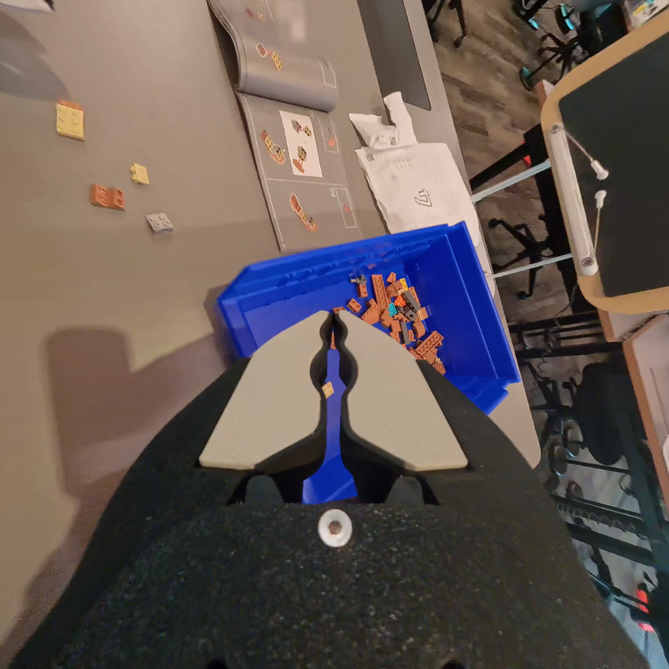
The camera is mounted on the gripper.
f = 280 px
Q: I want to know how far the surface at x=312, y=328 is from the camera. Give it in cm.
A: 11.2 centimeters
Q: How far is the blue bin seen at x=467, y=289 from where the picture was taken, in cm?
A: 36.1 centimeters
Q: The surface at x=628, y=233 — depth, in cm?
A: 35.1 centimeters
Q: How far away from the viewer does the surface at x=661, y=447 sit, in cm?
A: 117.3 centimeters
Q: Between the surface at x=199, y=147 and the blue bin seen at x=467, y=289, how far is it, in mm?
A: 346 millimeters
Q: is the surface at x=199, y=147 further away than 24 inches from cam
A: nope
